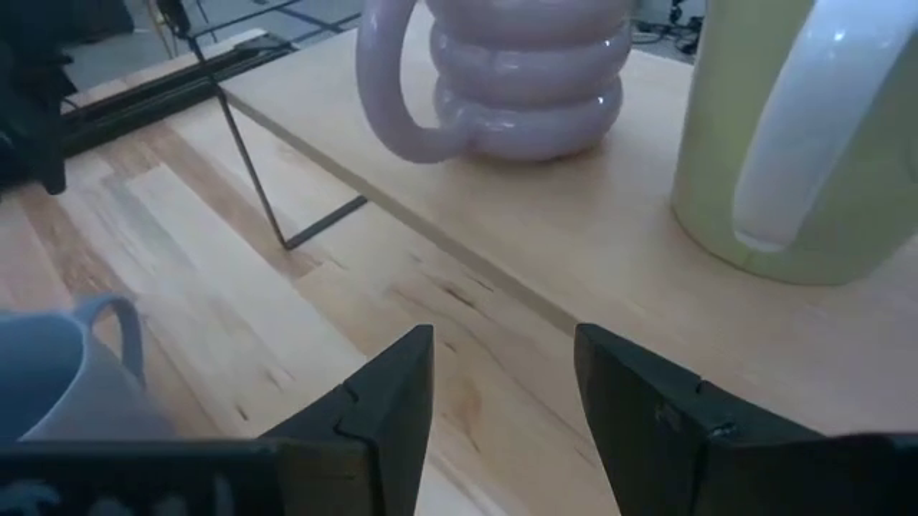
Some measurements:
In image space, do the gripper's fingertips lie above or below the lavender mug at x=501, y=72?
Below.
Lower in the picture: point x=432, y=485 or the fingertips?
Point x=432, y=485.
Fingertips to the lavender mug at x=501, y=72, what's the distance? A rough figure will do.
5 inches.
